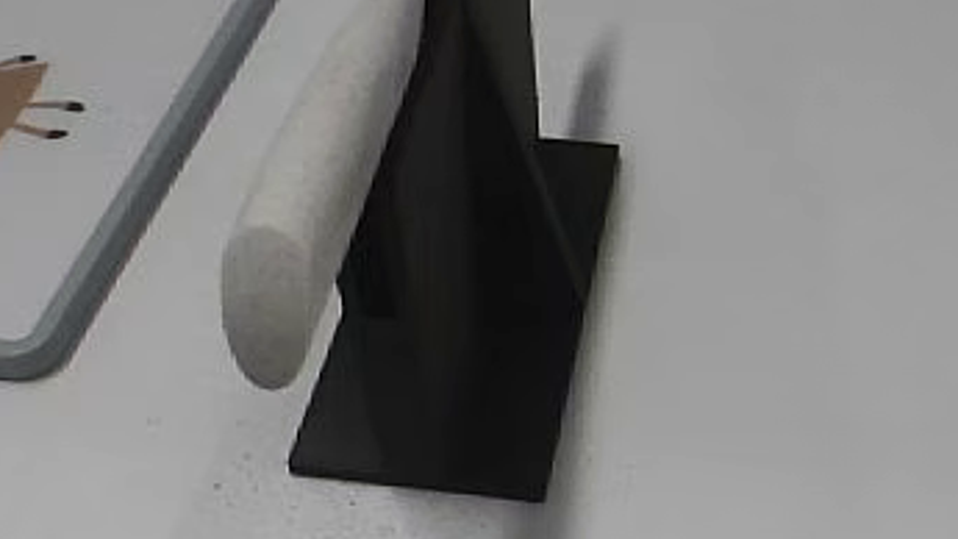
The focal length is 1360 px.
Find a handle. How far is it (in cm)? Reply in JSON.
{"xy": [317, 154], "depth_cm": 27.3}
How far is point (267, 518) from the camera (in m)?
0.40
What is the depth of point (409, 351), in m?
0.36
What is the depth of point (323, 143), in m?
0.28
